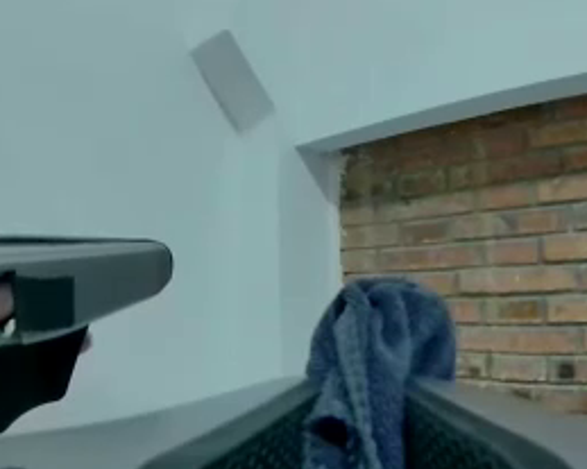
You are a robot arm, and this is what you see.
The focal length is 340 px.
Q1. The point at x=418, y=50 or the point at x=275, y=345, which one's closer?
A) the point at x=275, y=345 B) the point at x=418, y=50
A1. B

Q2. is the point at x=547, y=123 closer than 33 inches to the camera
A) No B) Yes
A2. B

Q3. distance the point at x=159, y=114 and the point at x=547, y=123
A) 32.4 inches B) 21.6 inches
A3. A

Q4. Depth of the point at x=585, y=279 from the viewer?
A) 8.4 inches B) 28.9 inches C) 12.7 inches D) 19.2 inches
A4. D

Q5. please estimate depth for the point at x=470, y=132
A) 26.0 inches B) 41.5 inches C) 66.3 inches
A5. A

Q6. How far away from the viewer does the point at x=159, y=114 sit?
A) 49.6 inches B) 16.1 inches C) 28.3 inches D) 87.0 inches
A6. C

Q7. Report the depth value at the point at x=377, y=32.
A) 6.2 inches B) 9.9 inches C) 16.0 inches D) 25.8 inches
A7. D

